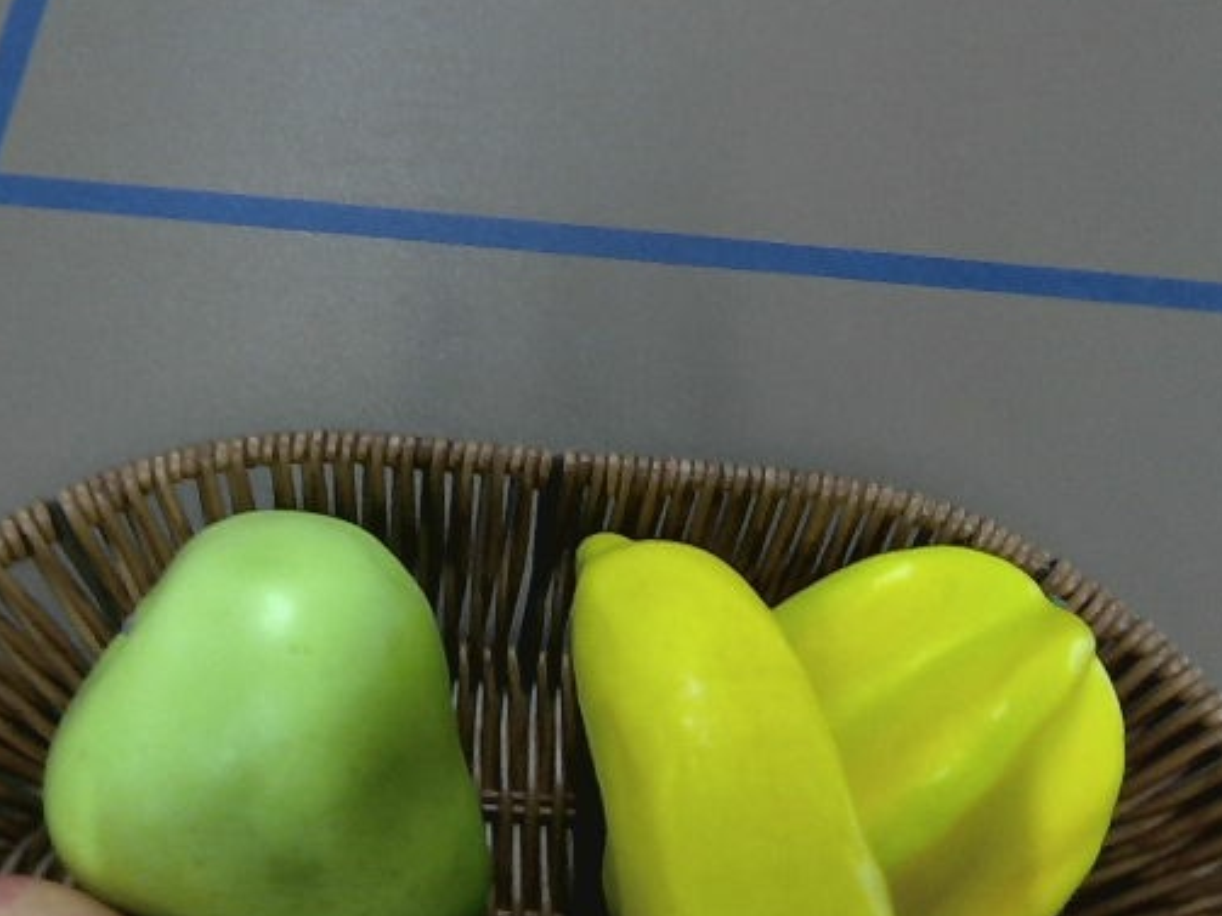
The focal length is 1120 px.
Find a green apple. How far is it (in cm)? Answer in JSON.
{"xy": [258, 776], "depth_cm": 18.0}
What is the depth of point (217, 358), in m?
0.287
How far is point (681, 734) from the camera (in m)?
0.160
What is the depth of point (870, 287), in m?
0.314
